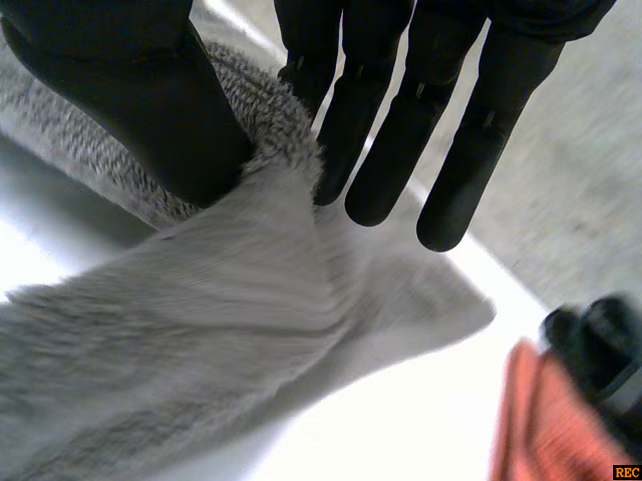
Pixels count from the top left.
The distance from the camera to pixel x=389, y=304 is 24.9 centimeters.
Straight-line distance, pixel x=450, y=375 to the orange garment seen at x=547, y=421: 5.7 centimeters.
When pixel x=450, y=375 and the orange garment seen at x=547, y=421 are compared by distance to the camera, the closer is the orange garment seen at x=547, y=421.
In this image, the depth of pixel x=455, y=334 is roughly 27.5 centimeters.
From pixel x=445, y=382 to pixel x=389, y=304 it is 5.6 centimeters.
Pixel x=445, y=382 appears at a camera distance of 23.6 centimeters.
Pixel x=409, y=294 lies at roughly 27.1 centimeters from the camera.
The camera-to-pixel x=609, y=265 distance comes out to 50.3 centimeters.
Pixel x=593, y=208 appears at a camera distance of 50.0 centimeters.
